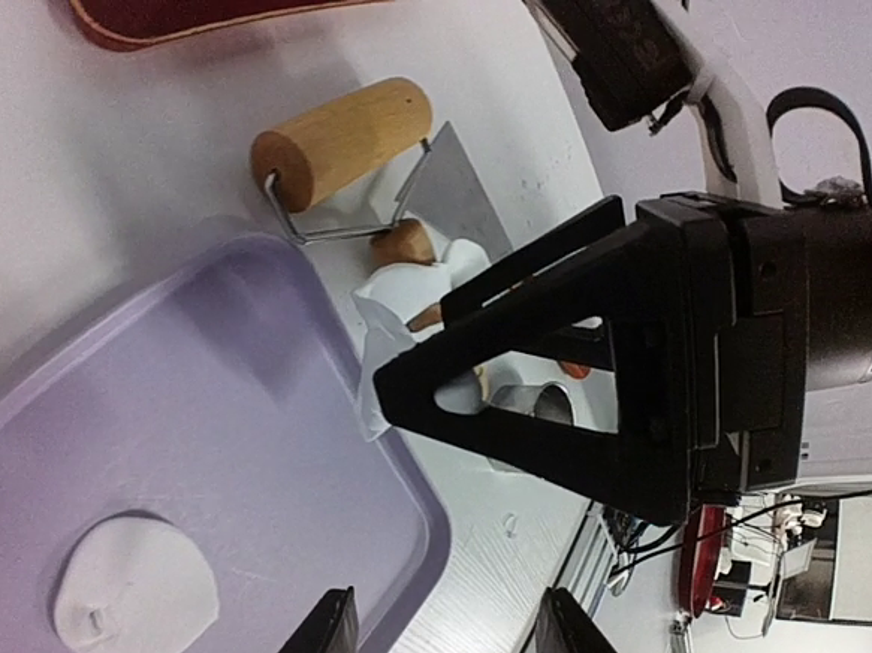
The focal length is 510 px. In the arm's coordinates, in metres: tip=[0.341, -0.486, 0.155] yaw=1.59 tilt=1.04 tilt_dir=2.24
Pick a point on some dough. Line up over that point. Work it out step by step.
Dough: at (135, 601)
Where the gripper would land: (175, 503)
Offset right in the image ≈ -0.022 m
Offset up in the image ≈ -0.040 m
Image right, in the arm's axes = (cos(yaw), sin(yaw)) = (cos(1.59), sin(1.59)) = (-0.019, 1.000)
Image up, in the arm's axes = (-sin(yaw), cos(yaw)) = (-1.000, -0.019)
Move = offset right · image right + offset up · image up = -0.022 · (-0.019, 1.000) + (-0.040) · (-1.000, -0.019) = (0.040, -0.021) m
New position = tip + move = (0.341, -0.486) + (0.040, -0.021) = (0.381, -0.507) m
Distance to move = √(0.040² + (-0.021)²) = 0.045 m
Lined up to begin with (within 0.02 m)? 0.045 ≥ 0.02, so no
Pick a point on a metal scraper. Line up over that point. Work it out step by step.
Metal scraper: at (447, 197)
Where the gripper would land: (175, 503)
Offset right in the image ≈ 0.163 m
Offset up in the image ≈ 0.173 m
Image right, in the arm's axes = (cos(yaw), sin(yaw)) = (cos(1.59), sin(1.59)) = (-0.019, 1.000)
Image up, in the arm's axes = (-sin(yaw), cos(yaw)) = (-1.000, -0.019)
Move = offset right · image right + offset up · image up = 0.163 · (-0.019, 1.000) + 0.173 · (-1.000, -0.019) = (-0.176, 0.160) m
New position = tip + move = (0.341, -0.486) + (-0.176, 0.160) = (0.165, -0.326) m
Distance to move = √((-0.176)² + 0.160²) = 0.238 m
Lined up to begin with (within 0.02 m)? 0.238 ≥ 0.02, so no
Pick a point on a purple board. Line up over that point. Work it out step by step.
Purple board: at (199, 410)
Where the gripper would land: (175, 503)
Offset right in the image ≈ 0.012 m
Offset up in the image ≈ 0.038 m
Image right, in the arm's axes = (cos(yaw), sin(yaw)) = (cos(1.59), sin(1.59)) = (-0.019, 1.000)
Image up, in the arm's axes = (-sin(yaw), cos(yaw)) = (-1.000, -0.019)
Move = offset right · image right + offset up · image up = 0.012 · (-0.019, 1.000) + 0.038 · (-1.000, -0.019) = (-0.038, 0.011) m
New position = tip + move = (0.341, -0.486) + (-0.038, 0.011) = (0.303, -0.475) m
Distance to move = √((-0.038)² + 0.011²) = 0.040 m
Lined up to begin with (within 0.02 m)? 0.040 ≥ 0.02, so no
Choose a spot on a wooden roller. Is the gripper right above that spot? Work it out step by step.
Wooden roller: at (322, 150)
Where the gripper would land: (175, 503)
Offset right in the image ≈ 0.036 m
Offset up in the image ≈ 0.143 m
Image right, in the arm's axes = (cos(yaw), sin(yaw)) = (cos(1.59), sin(1.59)) = (-0.019, 1.000)
Image up, in the arm's axes = (-sin(yaw), cos(yaw)) = (-1.000, -0.019)
Move = offset right · image right + offset up · image up = 0.036 · (-0.019, 1.000) + 0.143 · (-1.000, -0.019) = (-0.144, 0.033) m
New position = tip + move = (0.341, -0.486) + (-0.144, 0.033) = (0.197, -0.453) m
Distance to move = √((-0.144)² + 0.033²) = 0.148 m
Lined up (within 0.02 m)? 0.148 ≥ 0.02, so no
